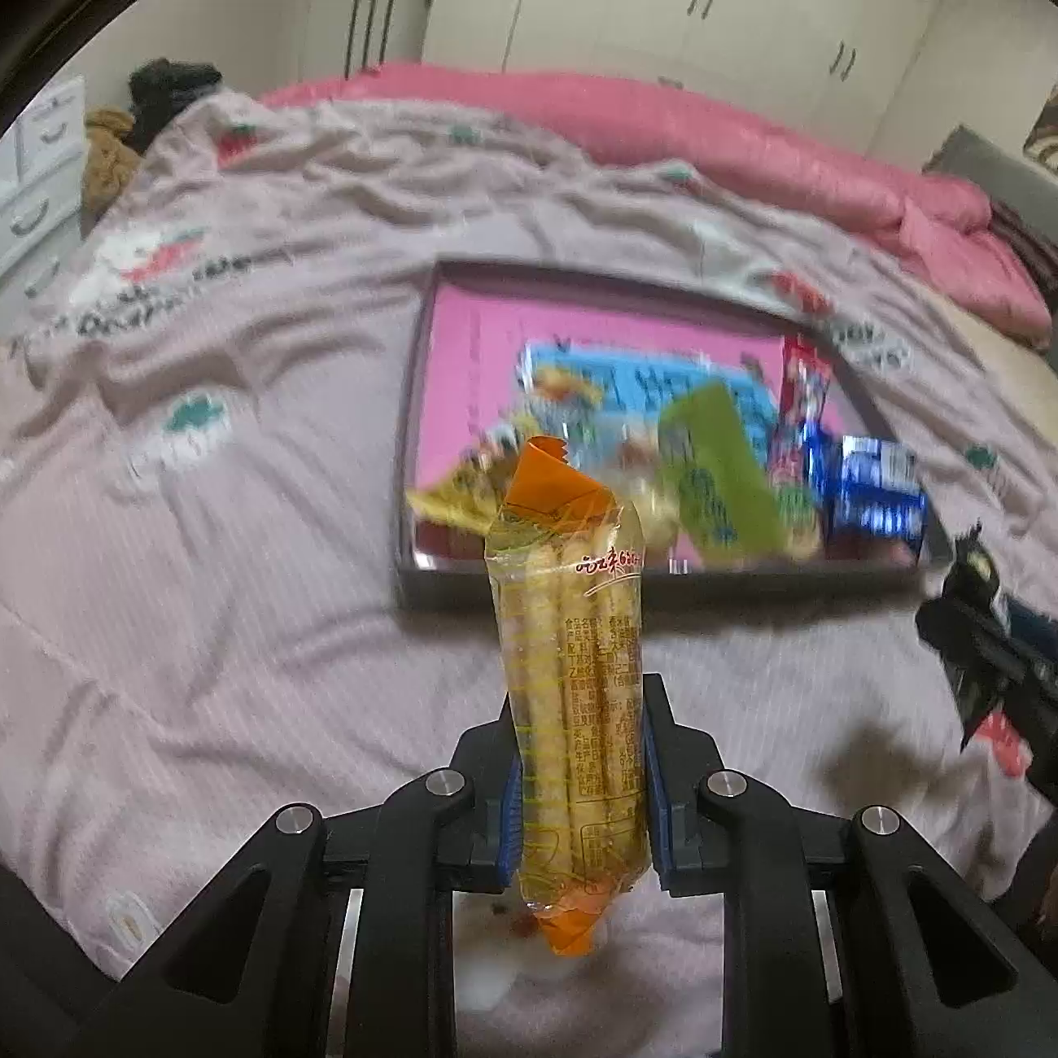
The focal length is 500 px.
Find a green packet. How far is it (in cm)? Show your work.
Position in the image: (717, 479)
Edges: (678, 496), (757, 462)
Apparent span = sqrt((757 - 678)^2 + (496 - 462)^2) = 86 px
Physical span ≈ 3.5 cm
Depth = focal length * physical span / apparent span = 500 * 3.5 / 86 = 20.3 cm
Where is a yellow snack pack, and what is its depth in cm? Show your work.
Position in the image: (563, 548)
Edges: (508, 696), (640, 694)
Apparent span = sqrt((640 - 508)^2 + (696 - 694)^2) = 132 px
Physical span ≈ 2.5 cm
Depth = focal length * physical span / apparent span = 500 * 2.5 / 132 = 9.5 cm
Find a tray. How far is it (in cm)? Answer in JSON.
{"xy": [487, 306], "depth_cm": 28.7}
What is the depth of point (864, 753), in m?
0.198
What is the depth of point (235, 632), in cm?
15.1
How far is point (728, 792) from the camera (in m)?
0.075
